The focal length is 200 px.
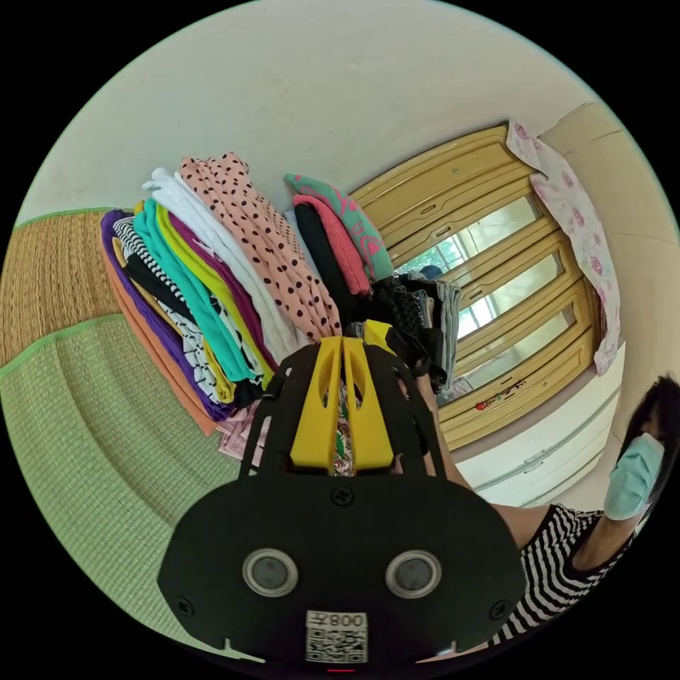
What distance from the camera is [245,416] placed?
14.99 inches
